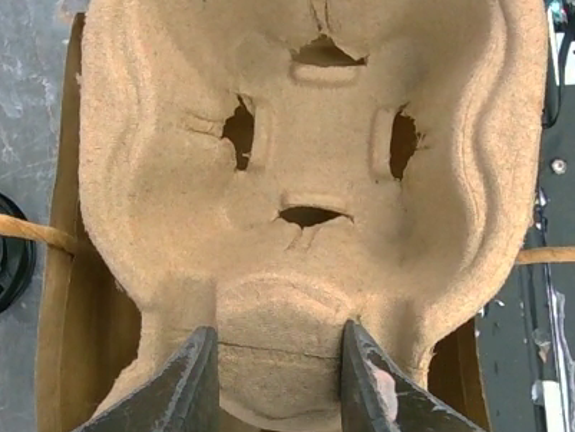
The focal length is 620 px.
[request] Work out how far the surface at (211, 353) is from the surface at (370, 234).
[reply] Around 5.5 cm
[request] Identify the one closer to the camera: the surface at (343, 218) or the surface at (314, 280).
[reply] The surface at (314, 280)
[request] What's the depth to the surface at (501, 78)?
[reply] Around 12.8 cm
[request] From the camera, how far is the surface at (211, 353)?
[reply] Around 12.3 cm
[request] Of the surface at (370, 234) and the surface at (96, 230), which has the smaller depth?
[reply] The surface at (96, 230)
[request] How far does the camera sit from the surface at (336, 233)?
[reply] Around 15.9 cm
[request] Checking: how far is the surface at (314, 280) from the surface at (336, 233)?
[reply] Around 2.2 cm
